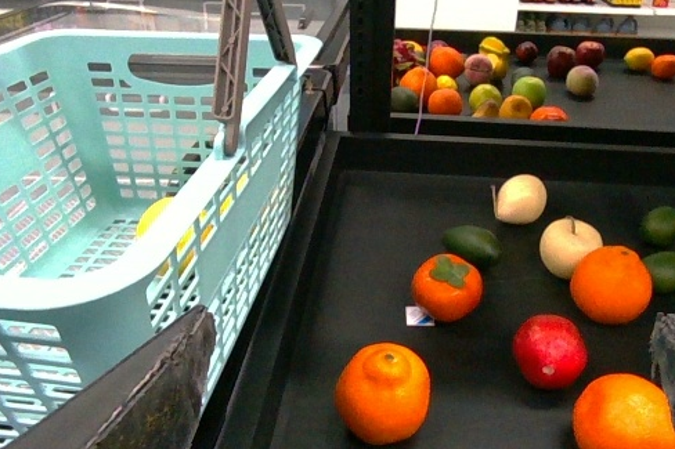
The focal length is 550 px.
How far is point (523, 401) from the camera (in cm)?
58.7
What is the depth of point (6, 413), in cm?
27.4
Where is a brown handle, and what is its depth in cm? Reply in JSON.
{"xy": [231, 62], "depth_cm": 29.7}
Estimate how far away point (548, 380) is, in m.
0.576
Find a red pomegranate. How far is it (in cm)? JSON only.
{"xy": [549, 350], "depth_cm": 57.7}
